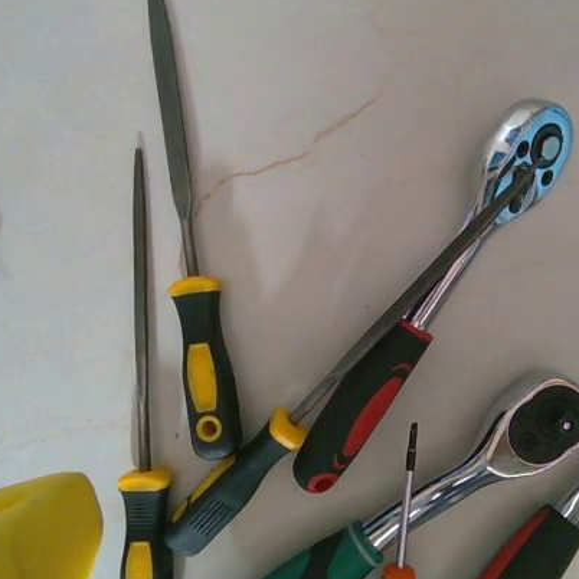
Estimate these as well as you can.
### For the longest reach from an image edge to the orange collar located at (x=399, y=576), should the arm enter from the left or right edge?
[a] left
[b] right
[a]

### Suppose two grippers wait at opposite side edges of the image. Which one, left or right, has the longer reach to the orange collar located at (x=399, y=576)?
[a] left
[b] right
[a]

